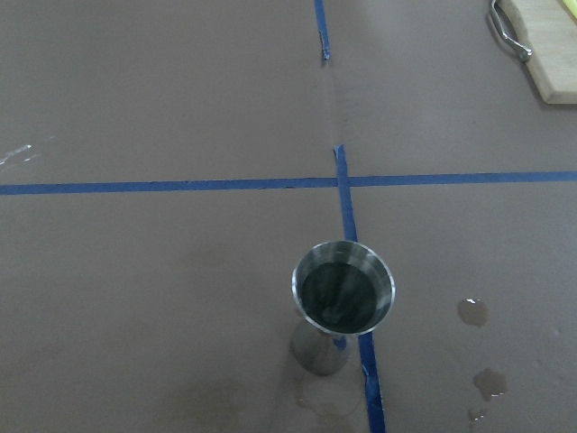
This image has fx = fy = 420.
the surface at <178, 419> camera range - 0.271 meters.
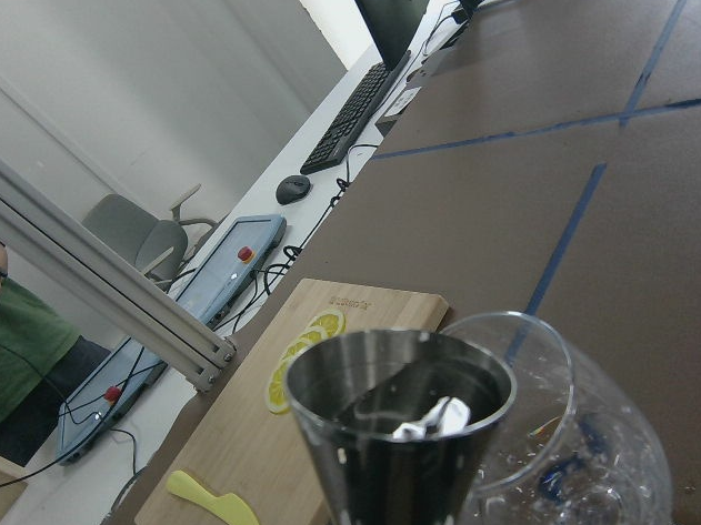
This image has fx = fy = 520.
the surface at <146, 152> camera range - 2.489 meters.
